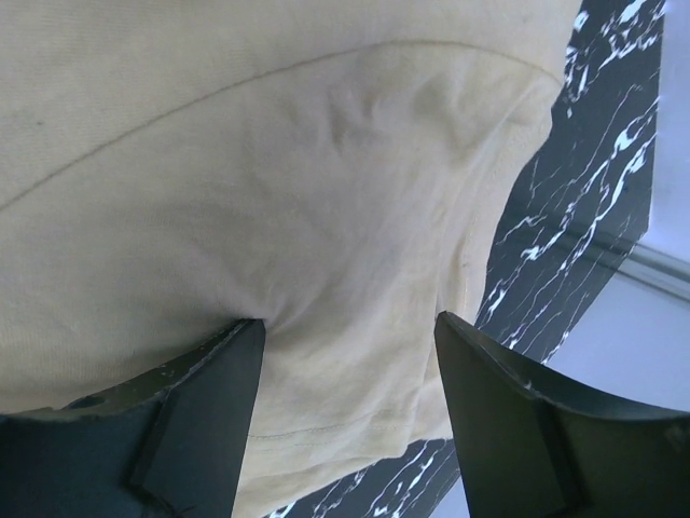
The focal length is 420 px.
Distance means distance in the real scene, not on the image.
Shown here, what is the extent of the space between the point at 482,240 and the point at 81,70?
0.533 feet

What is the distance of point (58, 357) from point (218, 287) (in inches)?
1.68

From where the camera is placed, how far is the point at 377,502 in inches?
11.36

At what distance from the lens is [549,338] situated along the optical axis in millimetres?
360

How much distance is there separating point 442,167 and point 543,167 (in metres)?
0.106

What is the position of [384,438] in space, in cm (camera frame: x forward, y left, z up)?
(21.0, -1.7, -8.7)

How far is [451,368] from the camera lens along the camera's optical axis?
12.6 cm

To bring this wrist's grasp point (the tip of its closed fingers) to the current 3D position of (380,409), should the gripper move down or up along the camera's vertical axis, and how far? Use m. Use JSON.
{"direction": "down", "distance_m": 0.049}

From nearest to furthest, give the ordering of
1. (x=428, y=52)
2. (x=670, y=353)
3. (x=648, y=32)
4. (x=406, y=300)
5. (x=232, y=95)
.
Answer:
(x=232, y=95), (x=428, y=52), (x=406, y=300), (x=648, y=32), (x=670, y=353)

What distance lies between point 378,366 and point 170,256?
103mm

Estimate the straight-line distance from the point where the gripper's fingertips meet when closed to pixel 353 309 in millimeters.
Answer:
10

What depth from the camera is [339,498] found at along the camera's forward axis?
0.251 metres

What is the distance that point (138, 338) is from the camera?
11.6 cm

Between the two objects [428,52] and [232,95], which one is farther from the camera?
[428,52]

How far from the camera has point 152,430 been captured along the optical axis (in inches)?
2.68

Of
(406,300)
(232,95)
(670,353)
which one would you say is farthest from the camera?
(670,353)

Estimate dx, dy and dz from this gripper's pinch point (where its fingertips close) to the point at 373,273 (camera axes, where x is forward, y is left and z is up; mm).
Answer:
(9, -11, 16)

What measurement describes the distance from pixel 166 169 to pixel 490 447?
98 mm

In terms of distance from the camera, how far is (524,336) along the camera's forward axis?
0.322 m

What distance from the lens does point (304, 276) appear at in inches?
5.54

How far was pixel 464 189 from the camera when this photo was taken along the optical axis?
171 millimetres

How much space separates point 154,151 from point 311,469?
159mm

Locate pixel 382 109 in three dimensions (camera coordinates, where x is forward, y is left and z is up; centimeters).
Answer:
(13.2, -1.0, 4.8)

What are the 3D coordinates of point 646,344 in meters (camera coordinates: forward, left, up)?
(0.400, -0.285, -0.078)

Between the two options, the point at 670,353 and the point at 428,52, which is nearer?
the point at 428,52

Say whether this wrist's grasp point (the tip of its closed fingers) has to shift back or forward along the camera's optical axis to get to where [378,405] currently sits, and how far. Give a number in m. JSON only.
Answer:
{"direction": "forward", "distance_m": 0.045}

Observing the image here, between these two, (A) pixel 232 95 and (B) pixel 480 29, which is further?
(B) pixel 480 29
